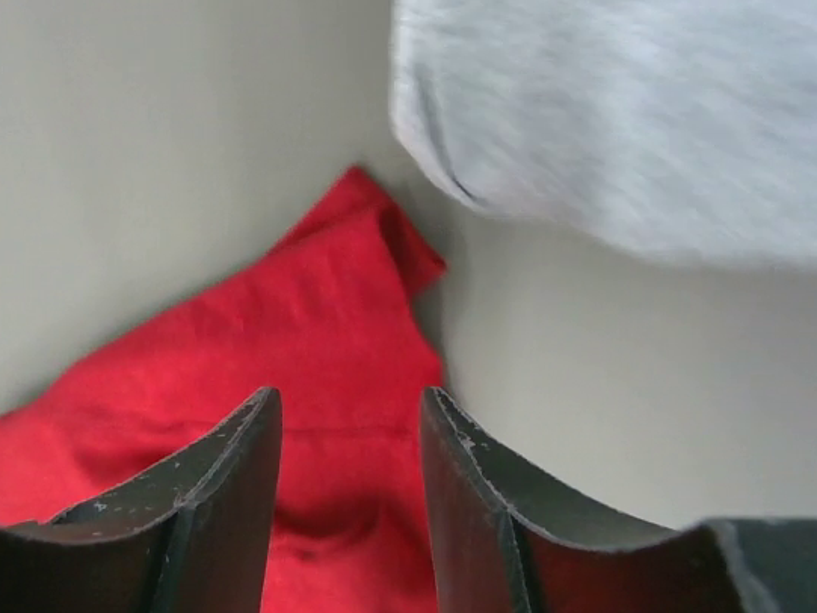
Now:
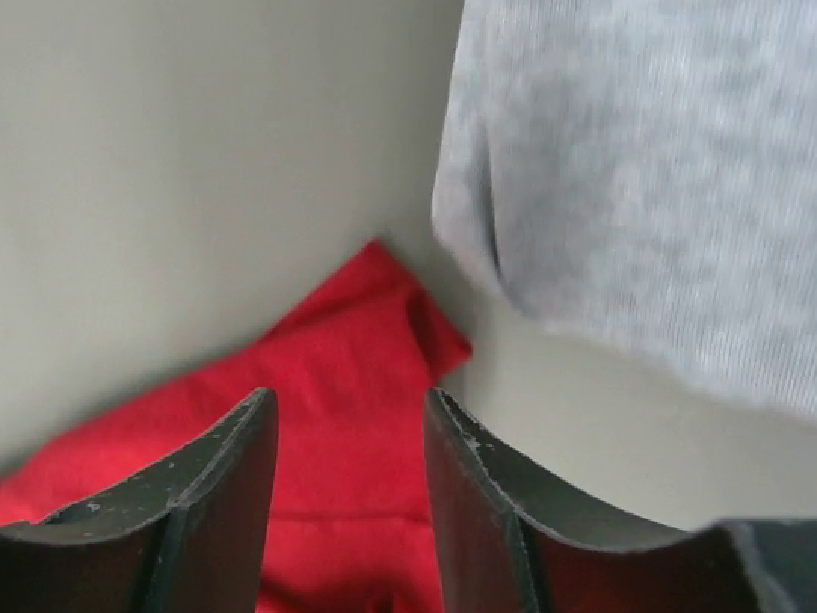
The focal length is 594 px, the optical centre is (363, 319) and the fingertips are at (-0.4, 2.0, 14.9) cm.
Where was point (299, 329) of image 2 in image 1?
[290, 247]
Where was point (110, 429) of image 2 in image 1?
[125, 351]
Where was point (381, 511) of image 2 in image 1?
[367, 425]
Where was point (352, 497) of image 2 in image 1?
[340, 412]
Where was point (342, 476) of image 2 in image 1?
[329, 390]
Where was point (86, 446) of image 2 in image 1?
[105, 367]
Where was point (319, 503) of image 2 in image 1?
[309, 418]
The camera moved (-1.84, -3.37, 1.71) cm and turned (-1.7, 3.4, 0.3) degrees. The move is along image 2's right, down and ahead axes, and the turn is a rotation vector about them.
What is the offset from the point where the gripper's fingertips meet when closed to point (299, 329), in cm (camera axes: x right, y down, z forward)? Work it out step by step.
Match in image 1: (290, 247)
Lens distortion: small
With the camera's turn undone = (290, 247) rotated by (1.7, -3.4, -0.3) degrees = (253, 229)
Parallax in y = 229 − 329 = -100 px
Pixels from centre = 229 − 319 = -90 px
Depth = (focal length × move down − pixels from centre × move ahead) ÷ parallax = (594 × (-3.37) − (-90) × 1.71) ÷ (-100) = (-2001.78 − (-153.9)) ÷ (-100) = -1847.88 ÷ (-100) = 18.5 cm
Right of the camera = (x − centre x) × depth ÷ focal length = (299 − 363) × 18.5 ÷ 594 = -2.0 cm
Down from the camera = (y − centre y) × depth ÷ focal length = (329 − 319) × 18.5 ÷ 594 = 0.3 cm
From the fingertips = (right, down, depth) − fingertips = (-2.0, 0.3, 18.5) − (-0.4, 2.0, 14.9) = (-1.6, -1.7, 3.6) cm
Between the fingers? no
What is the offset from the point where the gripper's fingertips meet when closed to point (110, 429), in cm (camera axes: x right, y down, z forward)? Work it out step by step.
Match in image 1: (125, 351)
Lens distortion: small
With the camera's turn undone = (125, 351) rotated by (1.7, -3.4, -0.3) degrees = (83, 335)
Parallax in y = 335 − 429 = -94 px
Pixels from centre = 335 − 319 = 16 px
Depth = (focal length × move down − pixels from centre × move ahead) ÷ parallax = (594 × (-3.37) − 16 × 1.71) ÷ (-94) = (-2001.78 − 27.36) ÷ (-94) = -2029.14 ÷ (-94) = 21.6 cm
Right of the camera = (x − centre x) × depth ÷ focal length = (110 − 363) × 21.6 ÷ 594 = -9.2 cm
Down from the camera = (y − centre y) × depth ÷ focal length = (429 − 319) × 21.6 ÷ 594 = 4.0 cm
From the fingertips = (right, down, depth) − fingertips = (-9.2, 4.0, 21.6) − (-0.4, 2.0, 14.9) = (-8.8, 2.0, 6.7) cm
Between the fingers? no
